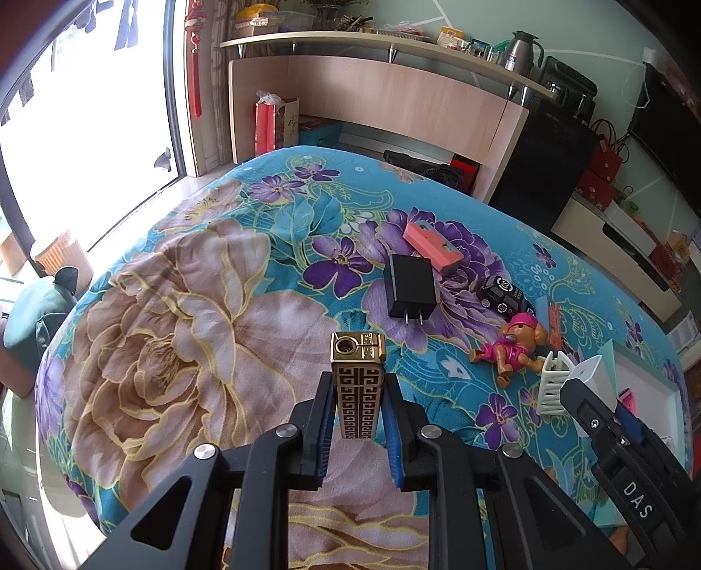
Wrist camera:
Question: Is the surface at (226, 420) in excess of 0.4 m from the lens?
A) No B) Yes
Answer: A) No

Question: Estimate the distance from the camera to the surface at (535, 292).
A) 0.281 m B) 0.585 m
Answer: A) 0.281 m

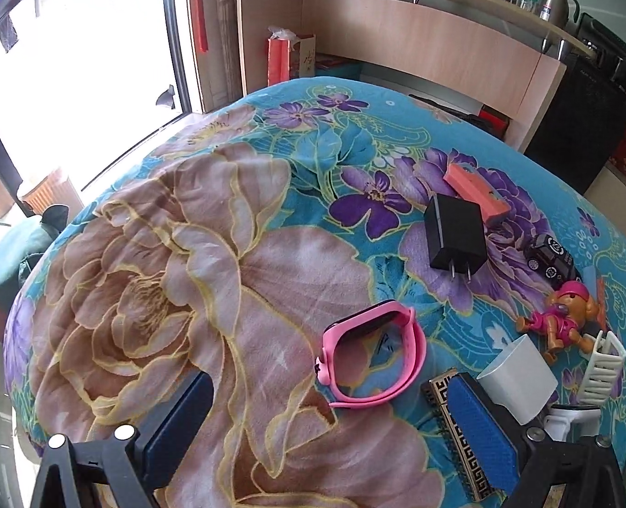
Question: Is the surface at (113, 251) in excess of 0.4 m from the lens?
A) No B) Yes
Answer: A) No

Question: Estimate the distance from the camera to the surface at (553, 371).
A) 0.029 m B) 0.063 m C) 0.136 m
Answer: C) 0.136 m

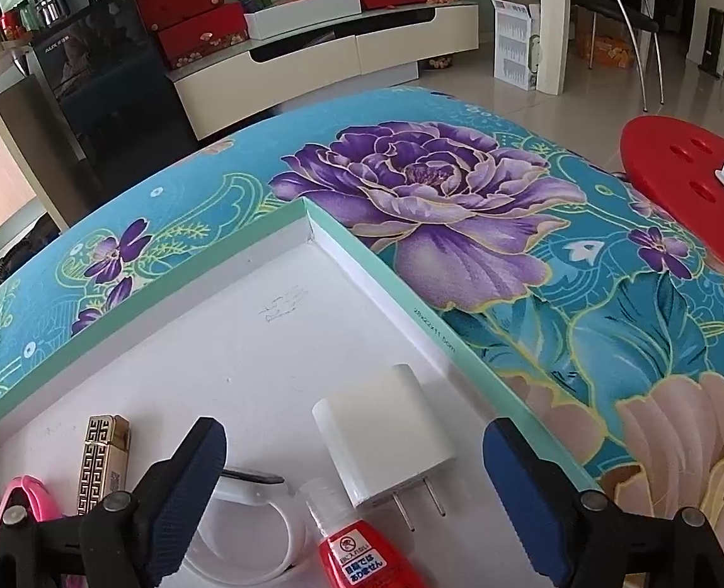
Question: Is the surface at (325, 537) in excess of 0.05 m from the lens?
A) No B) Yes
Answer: B) Yes

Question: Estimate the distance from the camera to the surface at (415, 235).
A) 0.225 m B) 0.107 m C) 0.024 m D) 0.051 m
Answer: A) 0.225 m

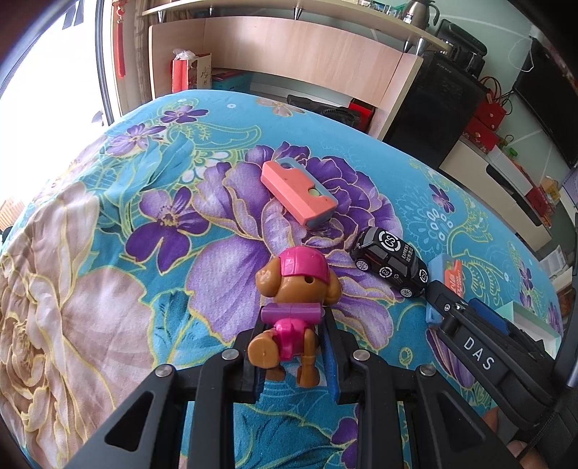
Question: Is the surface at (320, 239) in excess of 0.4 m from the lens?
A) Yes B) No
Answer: B) No

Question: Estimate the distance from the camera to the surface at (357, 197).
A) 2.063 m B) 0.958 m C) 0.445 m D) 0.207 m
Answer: D) 0.207 m

